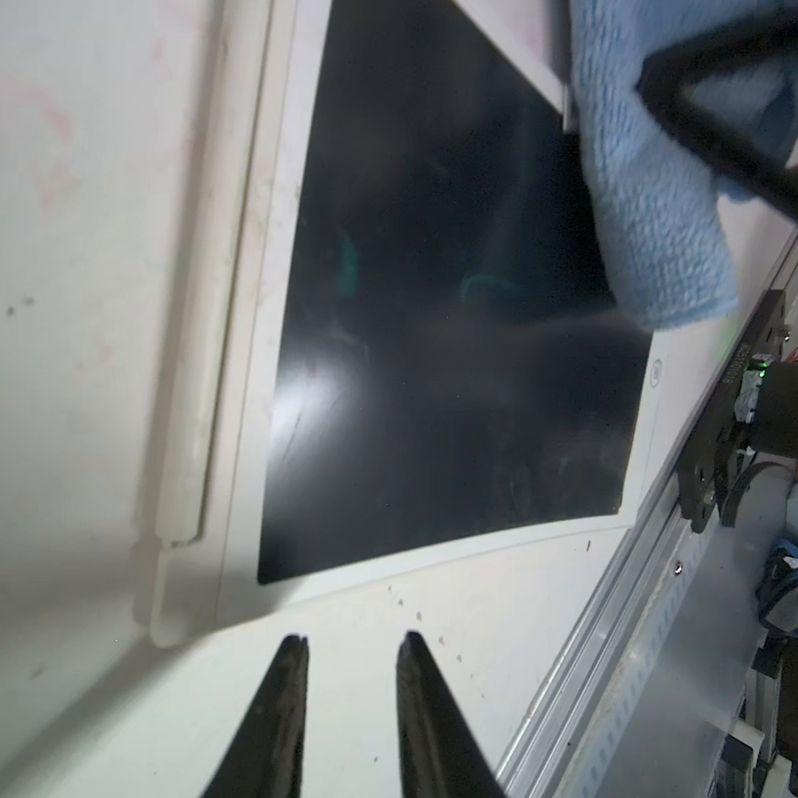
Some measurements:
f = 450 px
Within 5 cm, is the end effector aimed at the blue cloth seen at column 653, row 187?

No.

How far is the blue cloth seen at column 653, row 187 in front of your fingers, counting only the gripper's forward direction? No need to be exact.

4 in.

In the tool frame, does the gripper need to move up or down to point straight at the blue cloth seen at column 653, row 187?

Up.

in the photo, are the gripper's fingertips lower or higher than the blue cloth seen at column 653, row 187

Lower.

